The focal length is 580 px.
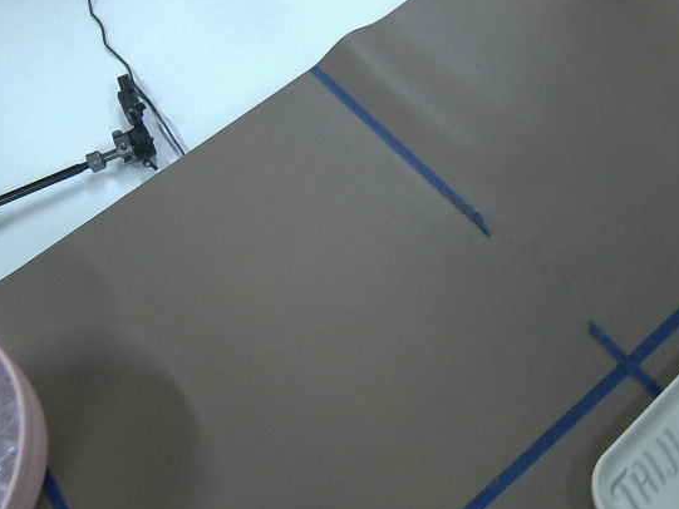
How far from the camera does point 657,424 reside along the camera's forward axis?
0.430m

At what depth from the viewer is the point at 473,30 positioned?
60.7 cm

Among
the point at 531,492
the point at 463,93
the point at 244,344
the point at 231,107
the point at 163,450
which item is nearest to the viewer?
the point at 531,492

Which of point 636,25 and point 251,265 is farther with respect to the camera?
point 636,25

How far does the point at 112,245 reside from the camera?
0.528 m

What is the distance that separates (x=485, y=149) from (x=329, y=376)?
254mm

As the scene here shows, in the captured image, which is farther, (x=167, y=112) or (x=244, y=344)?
(x=167, y=112)

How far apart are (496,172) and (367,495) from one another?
29.8 cm

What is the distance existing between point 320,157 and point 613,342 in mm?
295

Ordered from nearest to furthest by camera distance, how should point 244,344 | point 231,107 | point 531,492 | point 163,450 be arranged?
point 531,492 → point 163,450 → point 244,344 → point 231,107

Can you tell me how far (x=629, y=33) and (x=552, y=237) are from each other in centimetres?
24.8

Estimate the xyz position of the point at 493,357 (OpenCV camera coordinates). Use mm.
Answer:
(120, 81, 462)

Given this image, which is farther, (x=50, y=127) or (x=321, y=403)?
(x=50, y=127)

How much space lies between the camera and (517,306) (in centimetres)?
47.8

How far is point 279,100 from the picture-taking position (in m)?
0.586

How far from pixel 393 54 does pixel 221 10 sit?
0.270m

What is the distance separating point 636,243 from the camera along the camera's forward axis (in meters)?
0.495

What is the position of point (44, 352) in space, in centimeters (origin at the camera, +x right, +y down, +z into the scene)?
(-25.1, 8.4, 48.7)

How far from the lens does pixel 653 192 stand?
1.687ft

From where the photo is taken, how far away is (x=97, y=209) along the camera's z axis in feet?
2.125

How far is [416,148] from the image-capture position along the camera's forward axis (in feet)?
1.806

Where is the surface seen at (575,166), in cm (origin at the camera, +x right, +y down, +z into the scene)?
(21.0, -7.9, 53.1)

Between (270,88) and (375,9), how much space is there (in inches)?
6.54
